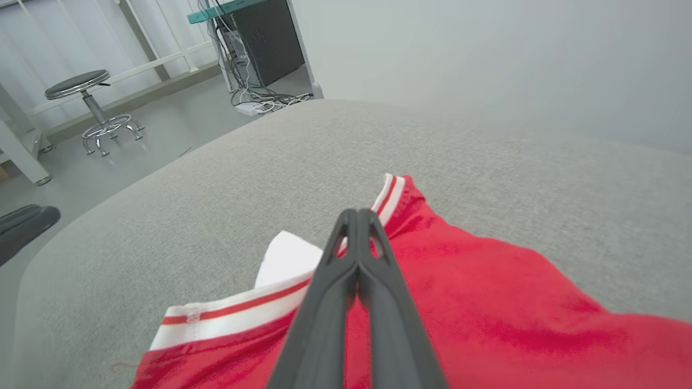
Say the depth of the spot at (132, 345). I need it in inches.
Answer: 7.9
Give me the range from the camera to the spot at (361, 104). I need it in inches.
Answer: 19.7
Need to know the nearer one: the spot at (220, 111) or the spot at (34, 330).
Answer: spot at (34, 330)
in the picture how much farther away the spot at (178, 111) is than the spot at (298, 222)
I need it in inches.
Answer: 75.6
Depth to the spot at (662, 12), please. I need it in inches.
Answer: 14.7
